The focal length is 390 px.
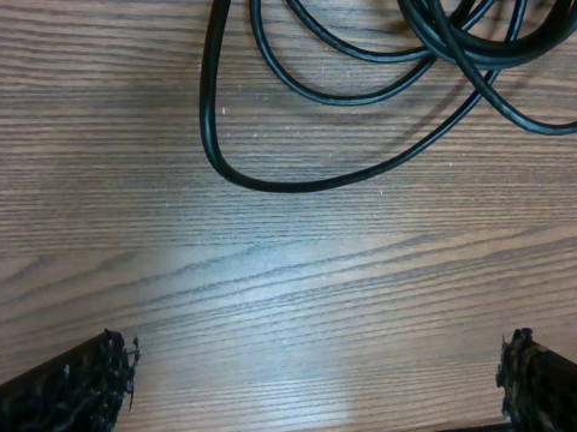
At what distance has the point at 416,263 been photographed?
250mm

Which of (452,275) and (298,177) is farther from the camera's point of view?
(452,275)

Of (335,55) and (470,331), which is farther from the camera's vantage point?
(470,331)

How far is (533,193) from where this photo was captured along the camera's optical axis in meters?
0.230

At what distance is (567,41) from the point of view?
19.0cm

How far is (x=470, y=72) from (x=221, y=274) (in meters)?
0.175

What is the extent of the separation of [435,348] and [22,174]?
0.287m

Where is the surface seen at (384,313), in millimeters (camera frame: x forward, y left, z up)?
(268, -67, -68)

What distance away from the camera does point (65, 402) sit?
0.077 metres

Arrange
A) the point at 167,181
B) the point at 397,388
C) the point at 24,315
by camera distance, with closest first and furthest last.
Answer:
the point at 167,181 → the point at 24,315 → the point at 397,388

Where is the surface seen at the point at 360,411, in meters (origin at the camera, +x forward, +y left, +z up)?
(0.316, -0.059, -0.161)

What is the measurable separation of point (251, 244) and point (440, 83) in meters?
0.138

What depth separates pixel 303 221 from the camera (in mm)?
231

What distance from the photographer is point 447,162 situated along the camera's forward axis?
21.8cm

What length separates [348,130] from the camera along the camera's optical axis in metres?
0.207

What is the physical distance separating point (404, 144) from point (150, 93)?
133 millimetres

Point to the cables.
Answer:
[416, 72]

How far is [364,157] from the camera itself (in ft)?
0.704
